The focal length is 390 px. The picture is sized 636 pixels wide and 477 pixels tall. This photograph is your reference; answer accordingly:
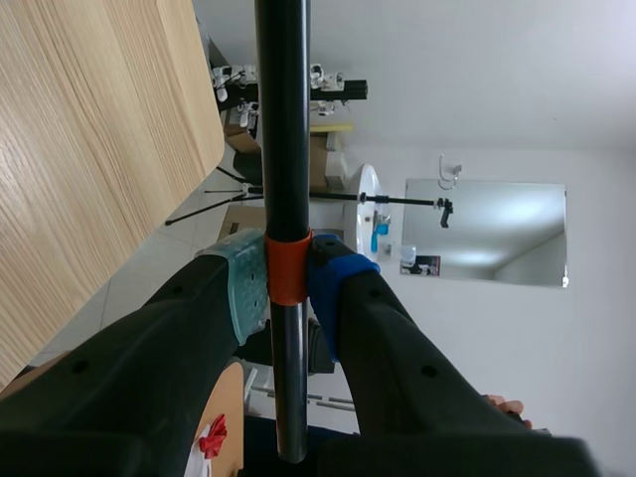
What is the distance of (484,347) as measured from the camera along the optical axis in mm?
2135

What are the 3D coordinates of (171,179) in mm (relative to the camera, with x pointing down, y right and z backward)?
(-68, -183, -465)

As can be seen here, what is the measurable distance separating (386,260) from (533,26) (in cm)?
134.9

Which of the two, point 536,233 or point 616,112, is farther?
point 536,233

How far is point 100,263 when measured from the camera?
0.369 meters

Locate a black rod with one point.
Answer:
[283,128]

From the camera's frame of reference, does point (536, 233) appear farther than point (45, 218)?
Yes

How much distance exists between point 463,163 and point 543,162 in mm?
439

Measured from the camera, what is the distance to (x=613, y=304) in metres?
2.018

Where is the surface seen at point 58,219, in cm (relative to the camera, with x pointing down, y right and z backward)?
(-1.4, -22.2, -32.1)

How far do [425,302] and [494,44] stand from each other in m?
1.359

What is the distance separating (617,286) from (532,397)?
29.20 inches

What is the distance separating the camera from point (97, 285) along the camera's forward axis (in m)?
0.367

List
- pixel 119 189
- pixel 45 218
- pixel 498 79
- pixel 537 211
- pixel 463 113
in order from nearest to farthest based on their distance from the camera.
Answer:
pixel 45 218, pixel 119 189, pixel 498 79, pixel 463 113, pixel 537 211

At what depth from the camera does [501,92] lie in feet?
5.941

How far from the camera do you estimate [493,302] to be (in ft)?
7.107

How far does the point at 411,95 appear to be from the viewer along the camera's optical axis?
6.343 feet

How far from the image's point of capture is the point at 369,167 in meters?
2.080
